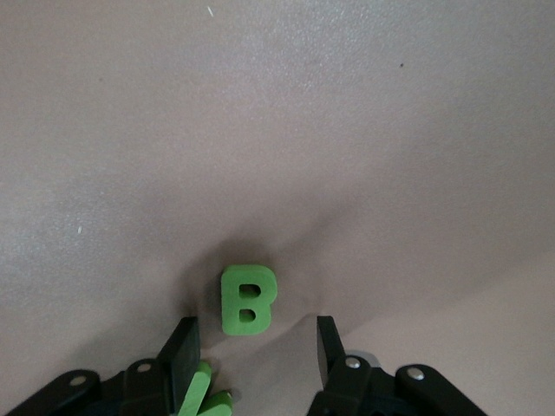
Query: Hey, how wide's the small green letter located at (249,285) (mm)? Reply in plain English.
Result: 23 mm, roughly.
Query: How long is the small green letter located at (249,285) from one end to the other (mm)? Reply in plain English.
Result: 33 mm or so.
